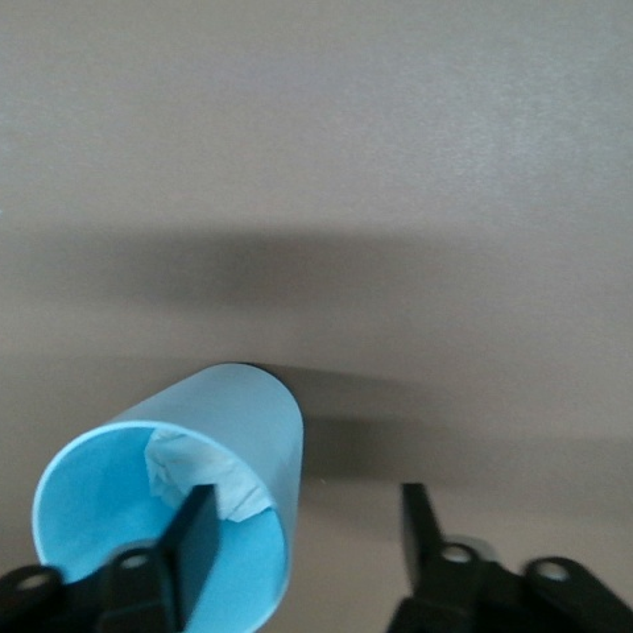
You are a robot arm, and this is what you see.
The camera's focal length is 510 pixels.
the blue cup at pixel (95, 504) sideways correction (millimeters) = left 76
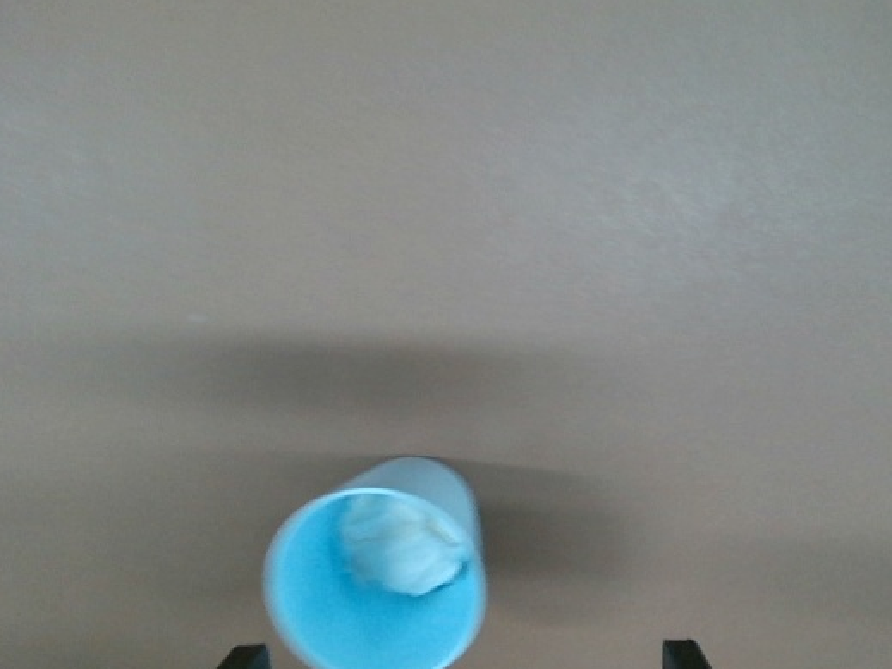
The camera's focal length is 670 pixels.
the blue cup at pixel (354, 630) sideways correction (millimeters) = left 53
